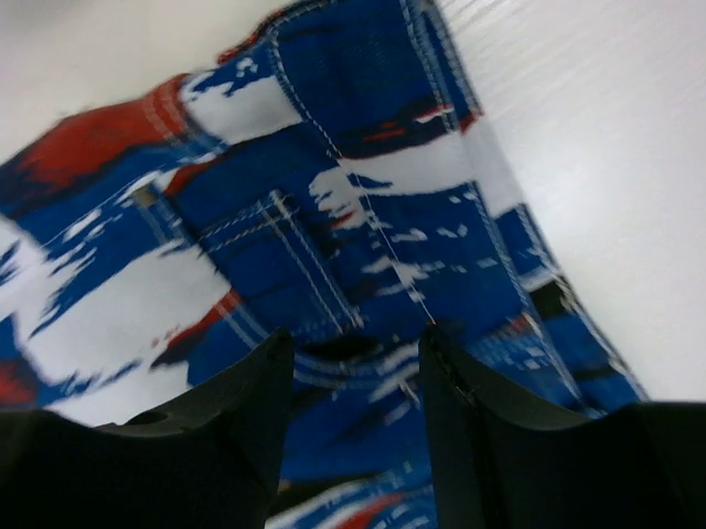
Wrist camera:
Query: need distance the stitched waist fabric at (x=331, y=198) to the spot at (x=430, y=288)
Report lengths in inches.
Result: 2.3 inches
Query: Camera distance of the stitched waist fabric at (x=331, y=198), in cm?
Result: 17.7 centimeters
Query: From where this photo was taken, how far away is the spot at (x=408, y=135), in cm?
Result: 16.5 centimeters
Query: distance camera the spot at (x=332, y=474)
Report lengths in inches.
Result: 8.3 inches
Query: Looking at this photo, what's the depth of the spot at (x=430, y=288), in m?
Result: 0.187 meters
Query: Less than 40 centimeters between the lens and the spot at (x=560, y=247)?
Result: yep
